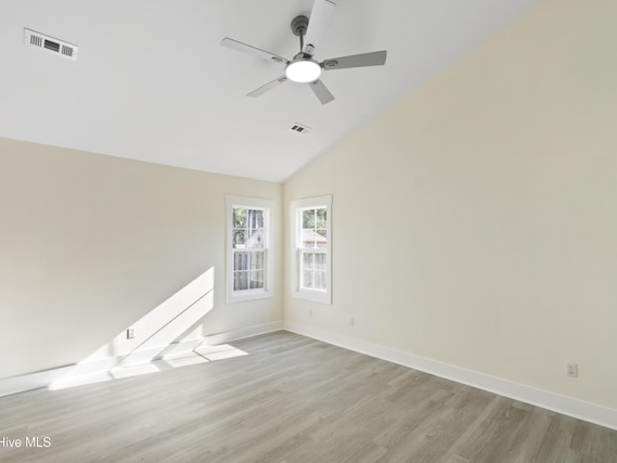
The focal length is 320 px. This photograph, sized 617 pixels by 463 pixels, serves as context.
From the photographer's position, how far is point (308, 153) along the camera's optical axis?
492 cm

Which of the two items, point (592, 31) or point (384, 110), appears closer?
point (592, 31)

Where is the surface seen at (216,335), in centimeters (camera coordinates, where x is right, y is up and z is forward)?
(-137, -154, 469)

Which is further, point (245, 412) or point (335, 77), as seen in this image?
point (335, 77)

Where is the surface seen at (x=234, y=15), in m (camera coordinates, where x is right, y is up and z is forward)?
(-0.60, 1.74, 2.57)

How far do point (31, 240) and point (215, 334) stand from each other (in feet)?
8.27

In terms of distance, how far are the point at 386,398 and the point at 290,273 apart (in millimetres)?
2790

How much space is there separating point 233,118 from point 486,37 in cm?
284

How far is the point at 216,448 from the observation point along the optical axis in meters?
2.30

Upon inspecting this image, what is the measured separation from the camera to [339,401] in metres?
3.05

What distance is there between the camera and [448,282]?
3659 millimetres

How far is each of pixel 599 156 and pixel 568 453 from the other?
7.73ft

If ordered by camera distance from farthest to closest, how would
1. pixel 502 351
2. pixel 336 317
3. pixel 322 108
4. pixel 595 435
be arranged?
pixel 336 317 > pixel 322 108 > pixel 502 351 > pixel 595 435

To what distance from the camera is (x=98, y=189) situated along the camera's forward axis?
366 cm

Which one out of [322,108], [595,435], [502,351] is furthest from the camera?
[322,108]

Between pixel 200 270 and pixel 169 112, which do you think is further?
pixel 200 270

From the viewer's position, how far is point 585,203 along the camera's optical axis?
9.35ft

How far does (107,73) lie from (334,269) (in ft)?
11.7

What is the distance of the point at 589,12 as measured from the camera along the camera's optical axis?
285cm

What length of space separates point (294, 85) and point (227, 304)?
10.6 ft

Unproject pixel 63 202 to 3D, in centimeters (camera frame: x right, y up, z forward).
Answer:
(-268, 32, 343)

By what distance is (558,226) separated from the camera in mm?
2974

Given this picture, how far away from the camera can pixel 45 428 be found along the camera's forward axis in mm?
2522
